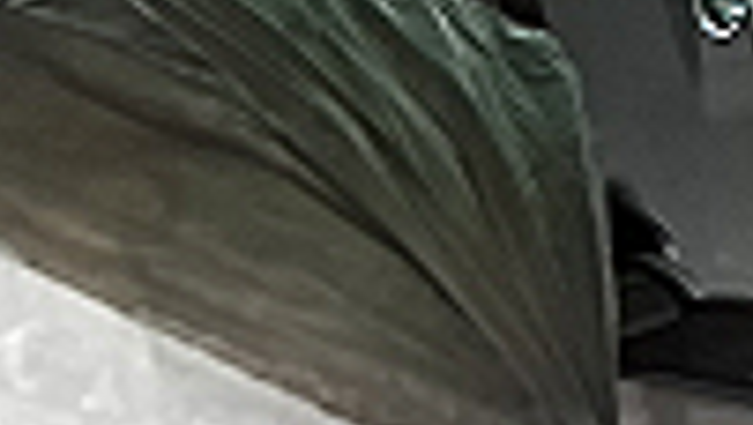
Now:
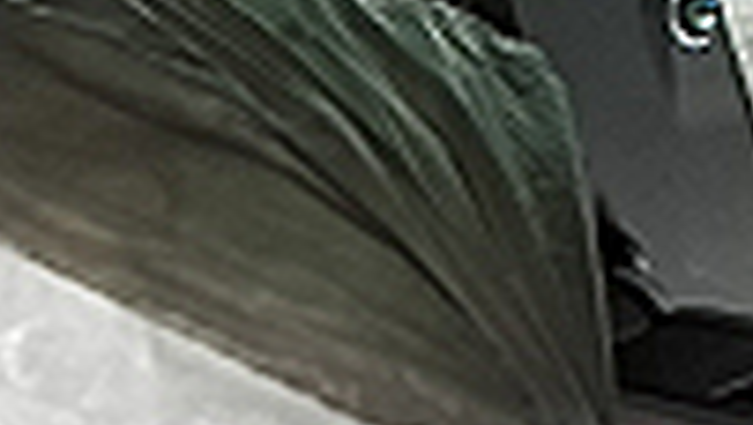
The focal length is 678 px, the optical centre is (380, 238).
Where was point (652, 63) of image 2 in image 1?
[678, 55]
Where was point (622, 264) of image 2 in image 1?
[651, 252]
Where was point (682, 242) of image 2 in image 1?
[709, 233]
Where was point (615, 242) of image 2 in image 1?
[641, 232]
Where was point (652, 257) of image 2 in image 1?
[681, 245]
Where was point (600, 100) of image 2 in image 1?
[626, 92]
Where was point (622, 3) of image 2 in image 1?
out of view
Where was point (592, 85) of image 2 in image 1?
[619, 77]
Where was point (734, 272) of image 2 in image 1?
out of view
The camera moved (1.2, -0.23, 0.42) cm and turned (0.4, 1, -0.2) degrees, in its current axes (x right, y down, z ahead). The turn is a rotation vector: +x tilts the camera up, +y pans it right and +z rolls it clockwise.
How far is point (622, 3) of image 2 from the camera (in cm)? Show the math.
Same point in image 1: out of view, so can't triangulate
Depth ≈ 55.0 cm
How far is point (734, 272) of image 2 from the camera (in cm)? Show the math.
Same point in image 1: out of view, so can't triangulate
Depth ≈ 57.6 cm
